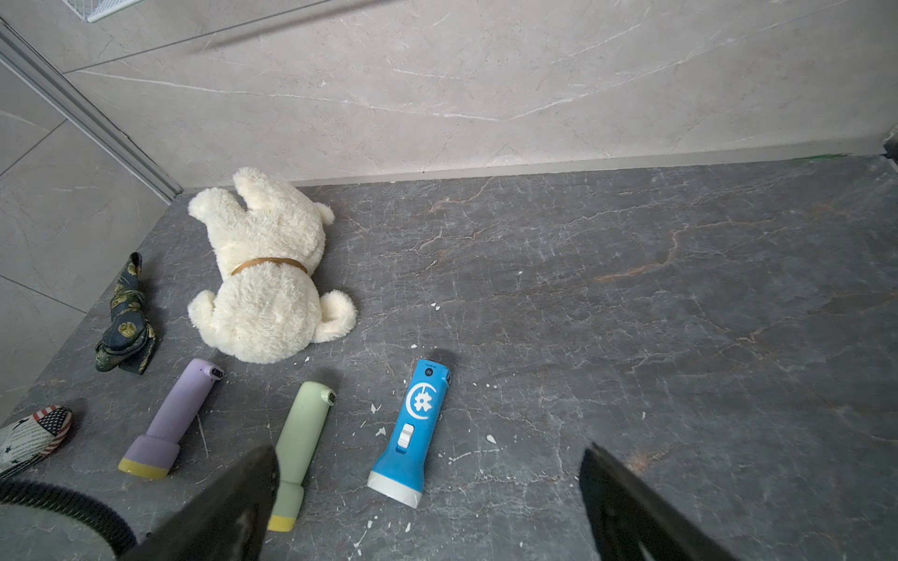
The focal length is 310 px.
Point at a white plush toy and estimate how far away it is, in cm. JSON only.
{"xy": [266, 314], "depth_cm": 33.1}
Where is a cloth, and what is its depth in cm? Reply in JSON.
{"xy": [126, 347], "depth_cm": 44.7}
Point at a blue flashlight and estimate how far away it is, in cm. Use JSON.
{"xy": [397, 474], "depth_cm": 26.0}
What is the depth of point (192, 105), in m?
0.529
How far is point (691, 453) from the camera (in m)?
0.253
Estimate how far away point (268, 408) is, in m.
0.367
